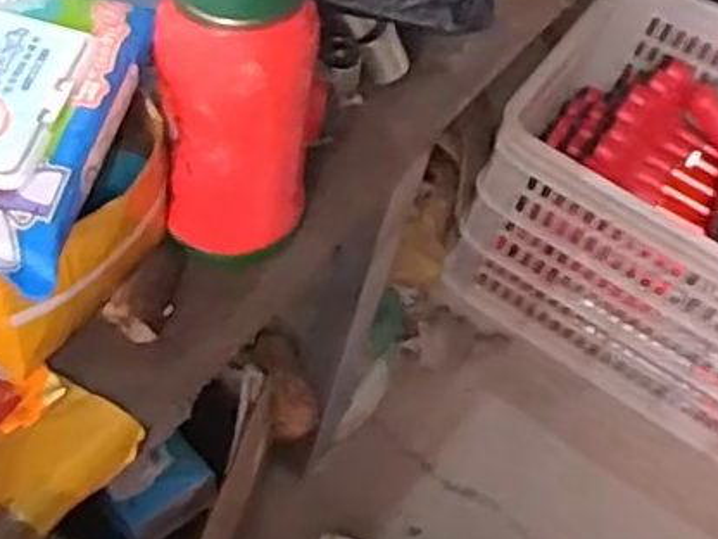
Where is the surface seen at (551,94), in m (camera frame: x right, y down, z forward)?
(0.239, -0.224, 1.314)

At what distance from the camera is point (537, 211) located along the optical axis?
3.749ft

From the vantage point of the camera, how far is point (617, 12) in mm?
1315

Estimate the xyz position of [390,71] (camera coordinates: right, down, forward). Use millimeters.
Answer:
(20, -127, 647)

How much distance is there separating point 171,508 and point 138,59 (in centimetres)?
46.8

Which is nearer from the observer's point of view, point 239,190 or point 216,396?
point 239,190

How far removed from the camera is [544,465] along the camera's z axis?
3.968 feet

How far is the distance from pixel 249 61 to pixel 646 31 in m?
0.977

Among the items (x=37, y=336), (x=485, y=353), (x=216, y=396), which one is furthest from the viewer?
(x=485, y=353)

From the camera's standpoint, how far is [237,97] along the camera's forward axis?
46.0cm

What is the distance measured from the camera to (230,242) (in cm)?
53.7

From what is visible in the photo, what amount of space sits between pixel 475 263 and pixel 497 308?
0.215ft

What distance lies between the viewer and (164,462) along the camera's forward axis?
0.826 meters

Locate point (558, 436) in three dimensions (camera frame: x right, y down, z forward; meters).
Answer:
(0.221, 0.187, 1.209)

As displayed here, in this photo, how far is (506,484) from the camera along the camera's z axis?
1210 millimetres

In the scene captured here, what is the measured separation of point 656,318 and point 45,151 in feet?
2.906

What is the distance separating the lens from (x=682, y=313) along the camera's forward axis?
114.8cm

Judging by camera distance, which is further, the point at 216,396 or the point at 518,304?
the point at 518,304

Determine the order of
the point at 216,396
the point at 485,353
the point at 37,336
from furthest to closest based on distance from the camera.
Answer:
the point at 485,353 > the point at 216,396 > the point at 37,336

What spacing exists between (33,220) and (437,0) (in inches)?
9.24

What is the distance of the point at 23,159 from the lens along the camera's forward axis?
16.28 inches

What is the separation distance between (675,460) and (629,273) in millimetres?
234
